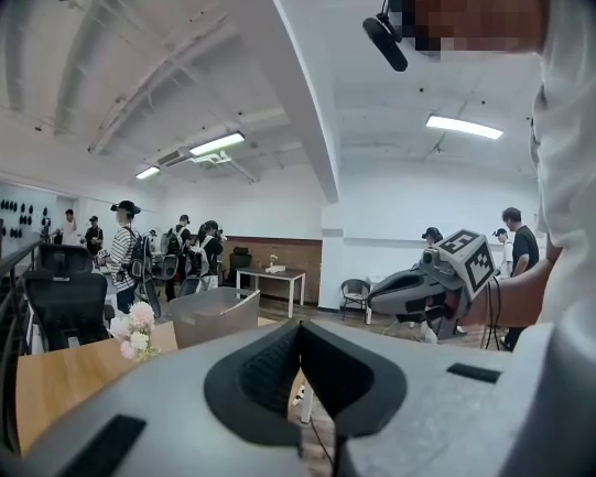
Estimate the distance between the camera and point (266, 127). Report lengths in meters. 2.52
Estimate the distance between the camera and point (309, 296). Report lengths in meters. 3.37
Estimate the distance between the camera and point (295, 167). Report lengths in meters. 3.61
Estimate the distance between the camera and point (171, 213). Report lengths in meters. 4.70
Estimate the distance between the camera and point (208, 145). Report lengths in meters. 2.42
Estimate the distance between the camera and point (340, 125). Report lengths in meters. 2.45
Kindly provide the distance between point (208, 145) and point (171, 213). Report lengths in meters. 3.60
So how far away from us is point (422, 170) in this picture (meters)? 2.77
